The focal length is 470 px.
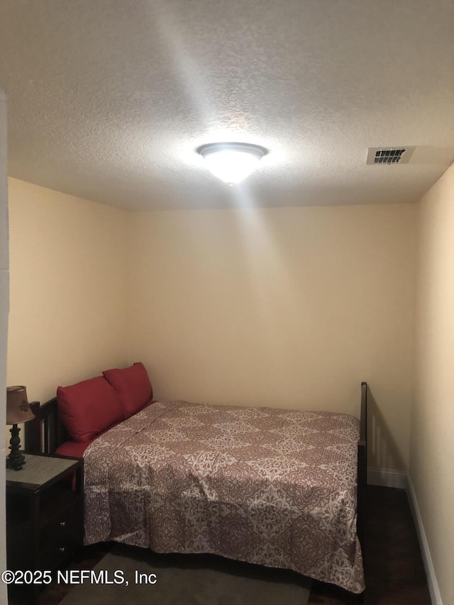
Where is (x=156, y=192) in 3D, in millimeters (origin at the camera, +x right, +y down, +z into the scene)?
(-505, -787, 3365)

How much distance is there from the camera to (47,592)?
2.52 meters

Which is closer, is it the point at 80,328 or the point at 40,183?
the point at 40,183

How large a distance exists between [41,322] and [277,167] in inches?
74.5

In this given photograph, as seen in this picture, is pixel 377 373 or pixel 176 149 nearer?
pixel 176 149

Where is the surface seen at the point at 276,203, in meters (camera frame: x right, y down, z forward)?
(0.40, -0.81, 3.84)

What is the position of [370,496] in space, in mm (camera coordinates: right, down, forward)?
(1129, 1522, 3693)

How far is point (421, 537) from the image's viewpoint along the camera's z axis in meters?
2.96

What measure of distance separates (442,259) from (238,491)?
5.61 feet

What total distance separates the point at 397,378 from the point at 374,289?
2.46 ft

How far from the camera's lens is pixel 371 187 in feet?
10.1

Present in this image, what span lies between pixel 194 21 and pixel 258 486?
2.30 m

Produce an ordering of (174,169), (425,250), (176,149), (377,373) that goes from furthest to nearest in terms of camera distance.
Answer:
(377,373), (425,250), (174,169), (176,149)

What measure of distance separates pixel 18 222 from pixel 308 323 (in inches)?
92.8

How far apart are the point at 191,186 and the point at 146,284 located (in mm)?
1457

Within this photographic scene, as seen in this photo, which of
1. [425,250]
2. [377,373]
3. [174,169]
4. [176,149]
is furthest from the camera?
[377,373]

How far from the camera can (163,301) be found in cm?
432

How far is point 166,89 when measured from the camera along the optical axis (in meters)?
1.50

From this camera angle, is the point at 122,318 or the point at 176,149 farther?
the point at 122,318

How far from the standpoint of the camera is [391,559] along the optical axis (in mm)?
2852

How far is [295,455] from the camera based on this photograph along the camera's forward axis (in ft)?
9.60

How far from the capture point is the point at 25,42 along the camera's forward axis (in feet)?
3.98

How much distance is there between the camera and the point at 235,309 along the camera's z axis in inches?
163
